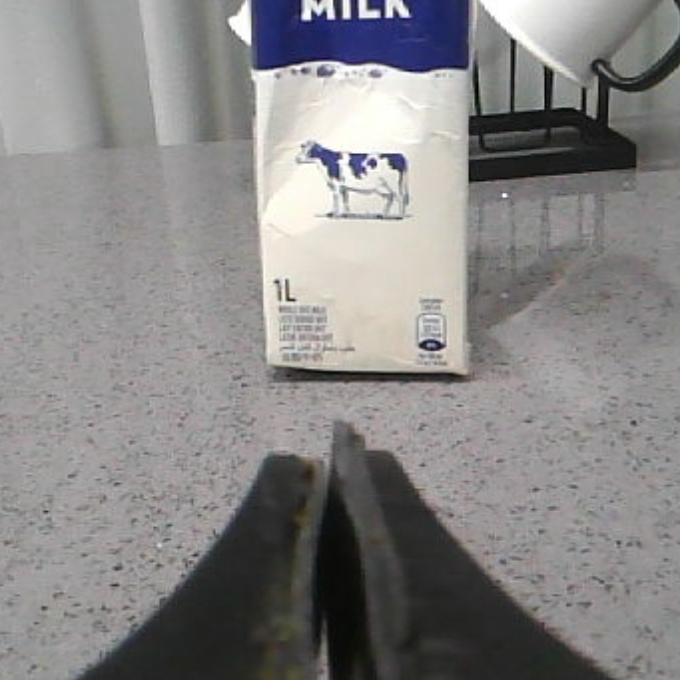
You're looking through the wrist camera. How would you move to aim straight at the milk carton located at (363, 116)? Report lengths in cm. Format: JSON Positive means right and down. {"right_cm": 1.7, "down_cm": -1.3}
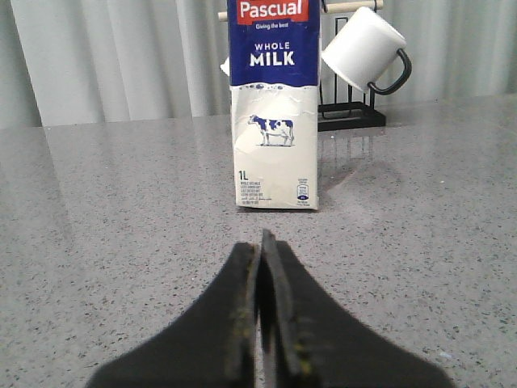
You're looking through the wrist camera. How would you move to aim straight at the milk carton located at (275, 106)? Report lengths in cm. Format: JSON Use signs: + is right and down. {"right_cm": 1.7, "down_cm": -1.3}
